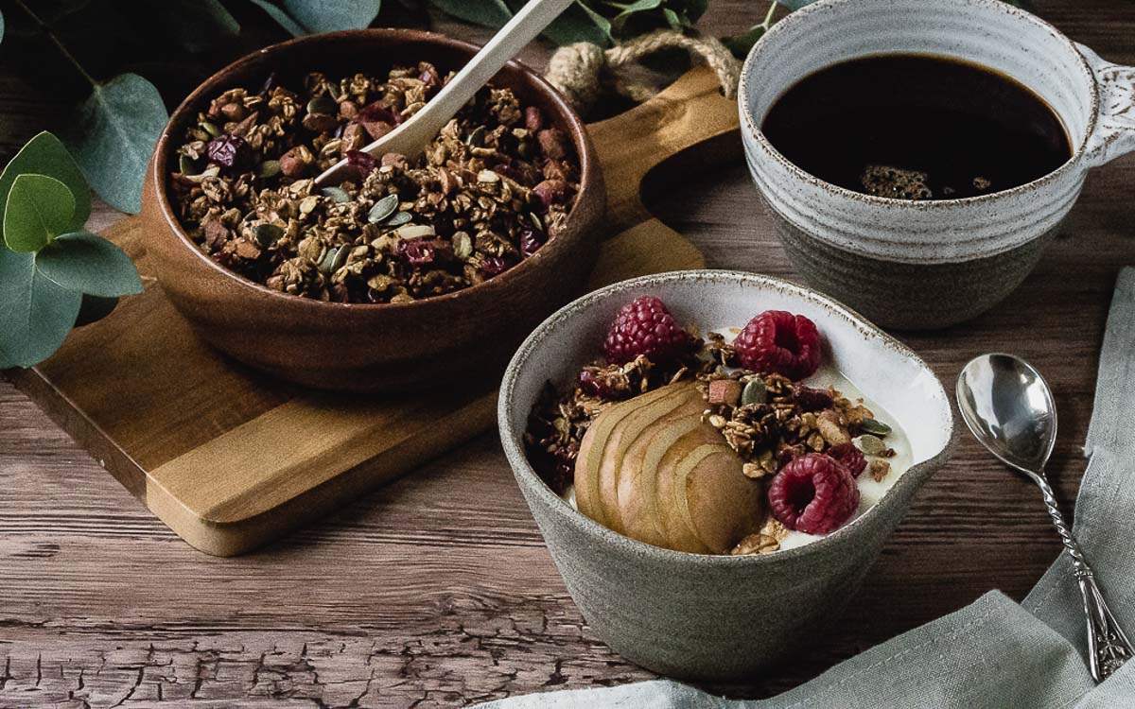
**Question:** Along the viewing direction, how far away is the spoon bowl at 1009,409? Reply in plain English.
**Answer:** From the viewpoint of this photo, the spoon bowl at 1009,409 is 26.8 inches away.

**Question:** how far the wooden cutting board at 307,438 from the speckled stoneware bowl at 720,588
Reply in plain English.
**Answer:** distance from the wooden cutting board at 307,438 to the speckled stoneware bowl at 720,588 is roughly 6.9 inches

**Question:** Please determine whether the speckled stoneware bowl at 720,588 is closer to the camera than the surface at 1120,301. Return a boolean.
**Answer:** true

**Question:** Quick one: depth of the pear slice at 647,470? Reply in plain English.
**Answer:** The pear slice at 647,470 sits 23.2 inches from the camera.

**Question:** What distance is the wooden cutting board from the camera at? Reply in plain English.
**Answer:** In this image, the depth of the wooden cutting board is roughly 26.6 inches.

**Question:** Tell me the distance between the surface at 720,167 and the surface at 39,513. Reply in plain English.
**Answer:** The estimated distance from the surface at 39,513 to the surface at 720,167 is 11.9 inches.

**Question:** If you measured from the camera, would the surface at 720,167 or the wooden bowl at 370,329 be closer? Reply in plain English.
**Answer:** Between the surface at 720,167 and the wooden bowl at 370,329, the one that comes first in depth is the wooden bowl at 370,329.

